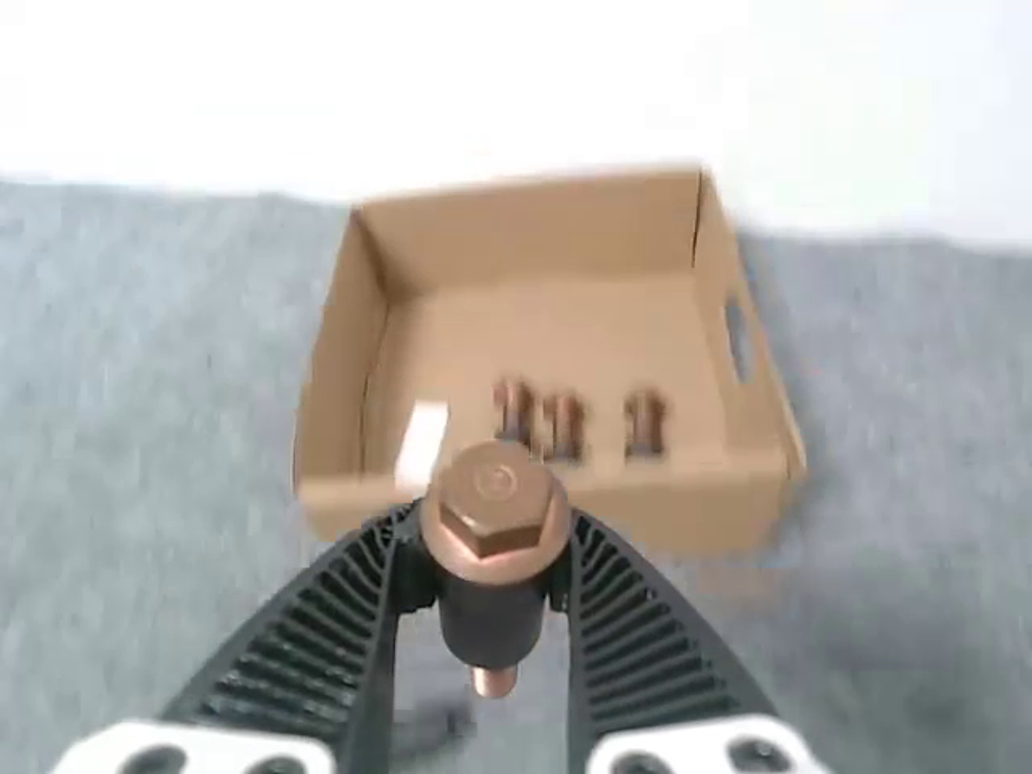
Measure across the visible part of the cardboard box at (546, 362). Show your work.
True span ≈ 19.8 cm
Endpoints: (312, 362), (771, 362)
Span in the image = 771 - 312 = 459 px
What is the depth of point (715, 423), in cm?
35.8
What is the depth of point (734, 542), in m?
0.302
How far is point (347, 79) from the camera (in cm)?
44.0
